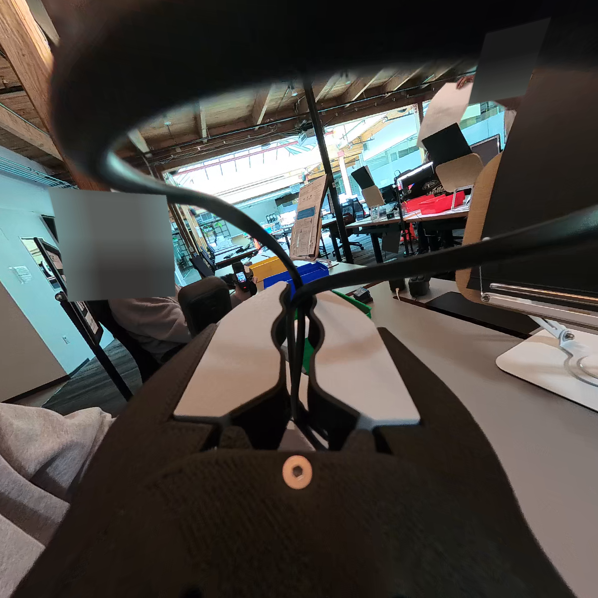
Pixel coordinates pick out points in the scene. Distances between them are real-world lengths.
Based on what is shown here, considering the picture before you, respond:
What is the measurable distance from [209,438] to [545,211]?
0.453 metres

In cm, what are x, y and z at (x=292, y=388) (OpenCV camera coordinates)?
(-0.4, 6.2, 17.3)

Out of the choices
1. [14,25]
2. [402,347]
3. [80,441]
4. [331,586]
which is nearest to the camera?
[331,586]

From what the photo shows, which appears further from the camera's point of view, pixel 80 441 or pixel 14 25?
pixel 14 25

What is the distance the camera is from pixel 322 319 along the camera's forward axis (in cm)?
10.1

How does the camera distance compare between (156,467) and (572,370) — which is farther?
(572,370)

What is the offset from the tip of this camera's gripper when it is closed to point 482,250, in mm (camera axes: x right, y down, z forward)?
(43, -4, -87)

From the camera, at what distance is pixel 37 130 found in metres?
3.790

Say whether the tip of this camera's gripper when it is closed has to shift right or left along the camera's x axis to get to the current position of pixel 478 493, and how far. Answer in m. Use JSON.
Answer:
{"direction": "right", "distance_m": 0.037}

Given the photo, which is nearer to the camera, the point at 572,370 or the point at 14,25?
the point at 572,370

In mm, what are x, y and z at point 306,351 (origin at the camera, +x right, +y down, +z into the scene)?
(17, 113, 535)

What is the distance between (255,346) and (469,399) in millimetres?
436

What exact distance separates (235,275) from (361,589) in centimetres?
153.5

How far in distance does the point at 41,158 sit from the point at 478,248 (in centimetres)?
707.3

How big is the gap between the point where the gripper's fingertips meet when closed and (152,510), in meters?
0.113

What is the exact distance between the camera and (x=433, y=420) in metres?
0.065

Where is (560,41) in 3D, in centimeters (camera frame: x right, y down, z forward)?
(5.6, -5.5, 5.4)

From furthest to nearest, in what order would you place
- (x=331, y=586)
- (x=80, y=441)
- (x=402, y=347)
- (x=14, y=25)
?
1. (x=14, y=25)
2. (x=80, y=441)
3. (x=402, y=347)
4. (x=331, y=586)

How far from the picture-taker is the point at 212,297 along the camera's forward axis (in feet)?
0.756

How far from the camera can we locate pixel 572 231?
0.048 m

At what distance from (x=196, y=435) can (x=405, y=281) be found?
3.037 ft

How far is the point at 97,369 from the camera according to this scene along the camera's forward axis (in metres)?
3.396

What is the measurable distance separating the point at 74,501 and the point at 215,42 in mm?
87

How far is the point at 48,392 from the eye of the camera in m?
3.186

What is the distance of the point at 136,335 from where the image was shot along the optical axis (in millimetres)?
1063

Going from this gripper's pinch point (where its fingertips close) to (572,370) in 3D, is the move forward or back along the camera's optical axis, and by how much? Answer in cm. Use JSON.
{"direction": "forward", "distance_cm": 22.3}

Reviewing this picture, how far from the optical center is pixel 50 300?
3.644m
